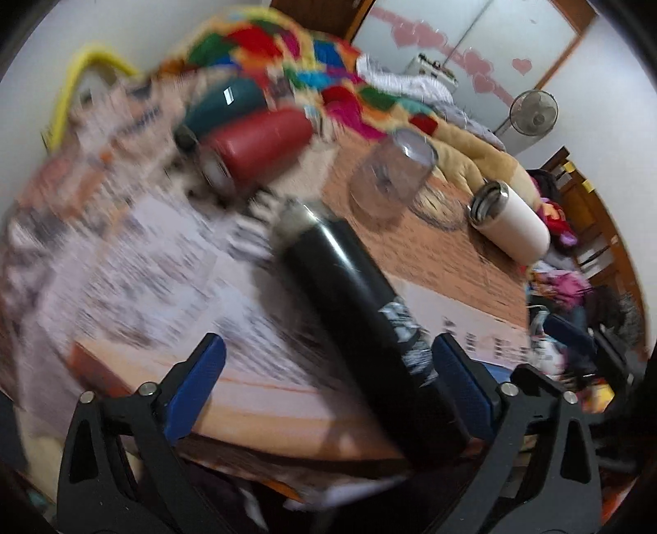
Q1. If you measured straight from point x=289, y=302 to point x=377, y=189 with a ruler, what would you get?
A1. It's about 14.0 centimetres.

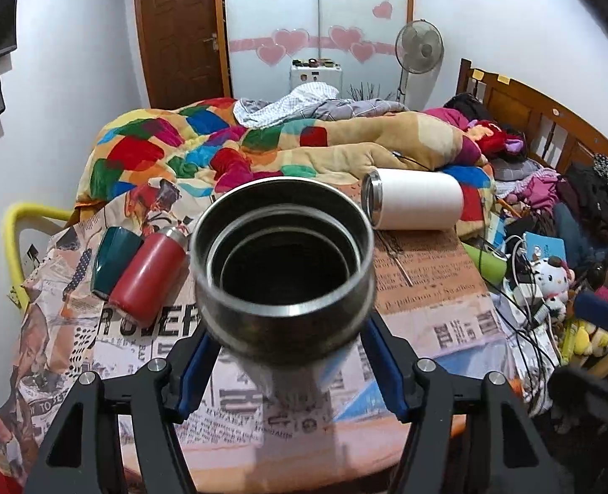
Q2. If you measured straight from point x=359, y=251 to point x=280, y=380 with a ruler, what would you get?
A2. It's about 5.0 centimetres.

